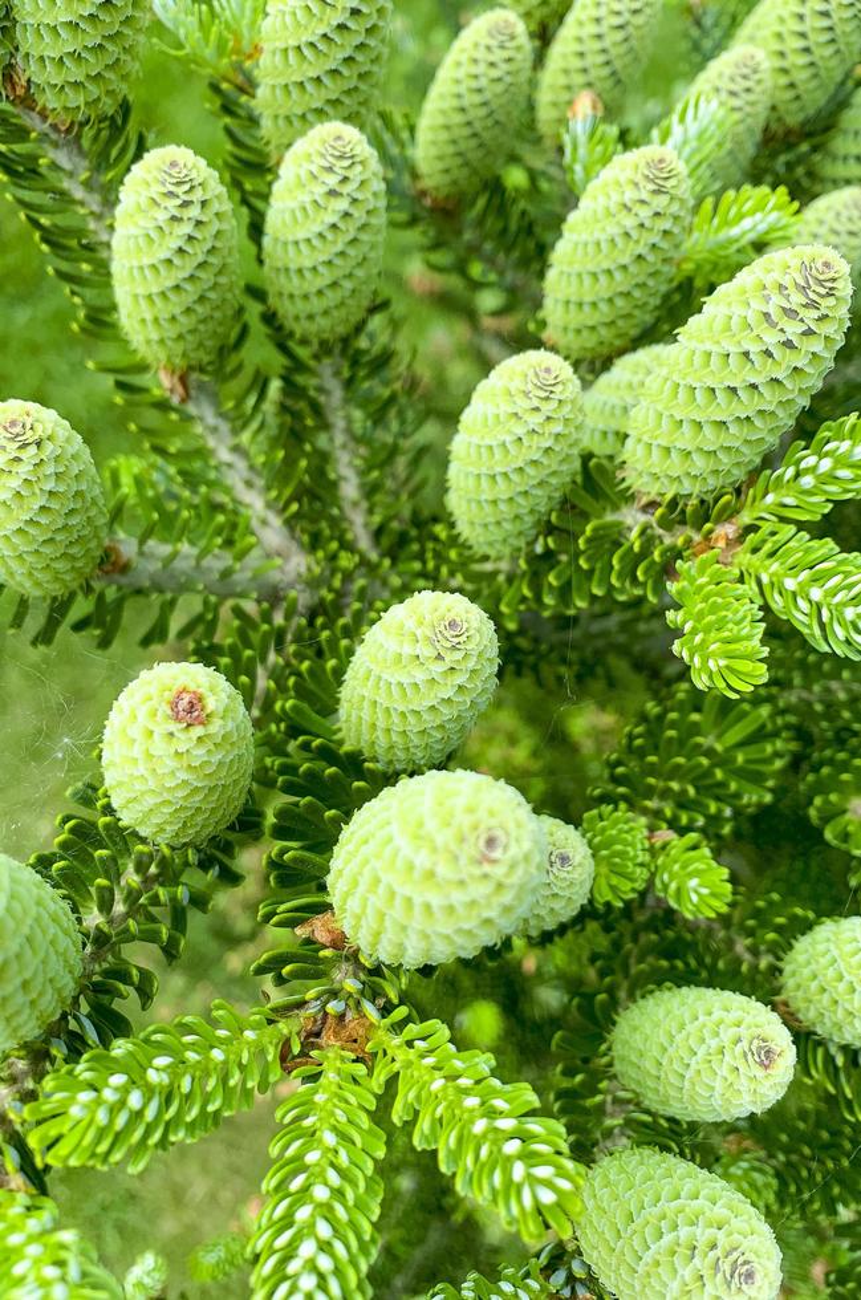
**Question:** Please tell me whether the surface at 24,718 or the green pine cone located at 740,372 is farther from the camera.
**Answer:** When the surface at 24,718 and the green pine cone located at 740,372 are compared by camera distance, the farther is the surface at 24,718.

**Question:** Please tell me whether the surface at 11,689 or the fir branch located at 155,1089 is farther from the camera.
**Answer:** When the surface at 11,689 and the fir branch located at 155,1089 are compared by camera distance, the farther is the surface at 11,689.

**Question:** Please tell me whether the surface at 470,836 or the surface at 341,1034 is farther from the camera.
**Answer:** When the surface at 470,836 and the surface at 341,1034 are compared by camera distance, the farther is the surface at 341,1034.

